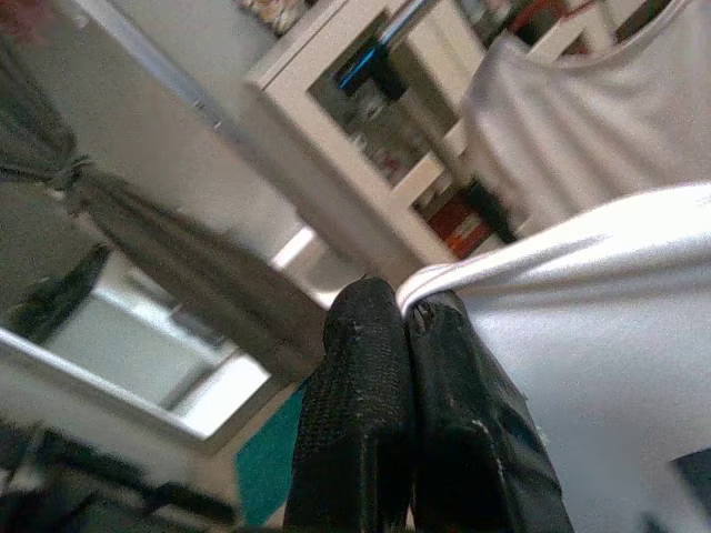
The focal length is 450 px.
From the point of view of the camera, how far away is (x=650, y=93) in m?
0.475

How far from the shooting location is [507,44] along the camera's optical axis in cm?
49.2

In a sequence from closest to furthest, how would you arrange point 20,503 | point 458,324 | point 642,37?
point 458,324
point 642,37
point 20,503

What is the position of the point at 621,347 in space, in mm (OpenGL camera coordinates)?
(49, -15, -83)

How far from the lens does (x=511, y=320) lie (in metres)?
0.092

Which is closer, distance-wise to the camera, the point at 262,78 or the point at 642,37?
the point at 642,37

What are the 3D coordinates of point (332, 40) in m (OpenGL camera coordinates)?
(-0.050, 0.442, -0.863)

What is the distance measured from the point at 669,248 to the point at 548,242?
0.062 feet

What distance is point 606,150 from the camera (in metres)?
0.530

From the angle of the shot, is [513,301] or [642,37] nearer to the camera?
[513,301]

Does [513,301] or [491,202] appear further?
[491,202]

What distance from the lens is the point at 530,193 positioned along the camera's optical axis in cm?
63.3

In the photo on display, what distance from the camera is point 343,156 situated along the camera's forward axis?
3.143 ft

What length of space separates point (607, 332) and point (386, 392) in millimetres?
49

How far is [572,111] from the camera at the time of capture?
20.03 inches

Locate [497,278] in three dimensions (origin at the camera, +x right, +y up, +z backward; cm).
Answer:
(2.6, -0.2, -8.5)

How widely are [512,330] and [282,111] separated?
90.7 cm

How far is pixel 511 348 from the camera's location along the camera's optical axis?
9.2cm

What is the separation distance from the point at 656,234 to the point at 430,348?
0.043 meters

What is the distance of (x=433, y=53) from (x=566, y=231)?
3.184ft

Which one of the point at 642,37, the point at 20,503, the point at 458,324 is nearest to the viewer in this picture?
the point at 458,324

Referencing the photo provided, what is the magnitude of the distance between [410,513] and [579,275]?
0.165 ft

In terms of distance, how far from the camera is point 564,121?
51.8cm
